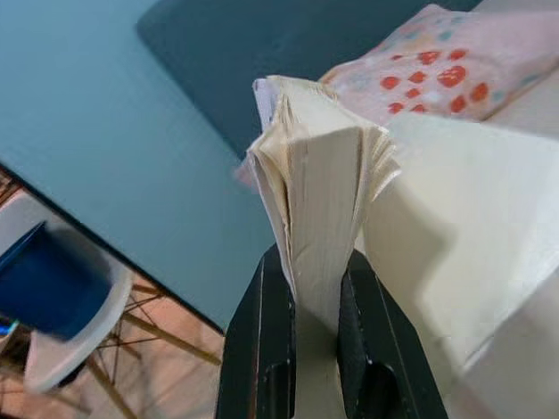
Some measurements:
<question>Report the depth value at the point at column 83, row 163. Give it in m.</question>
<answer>That's 0.907 m.</answer>
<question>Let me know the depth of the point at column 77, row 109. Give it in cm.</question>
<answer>The point at column 77, row 109 sits about 86.0 cm away.</answer>
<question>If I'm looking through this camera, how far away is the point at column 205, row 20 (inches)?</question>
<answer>32.4 in or so.</answer>
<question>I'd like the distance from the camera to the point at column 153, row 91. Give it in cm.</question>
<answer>Roughly 90.0 cm from the viewpoint.</answer>
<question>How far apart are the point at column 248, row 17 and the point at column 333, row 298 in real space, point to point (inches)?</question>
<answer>Just about 35.3 in.</answer>
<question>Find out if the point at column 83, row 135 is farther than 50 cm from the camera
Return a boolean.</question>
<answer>True</answer>
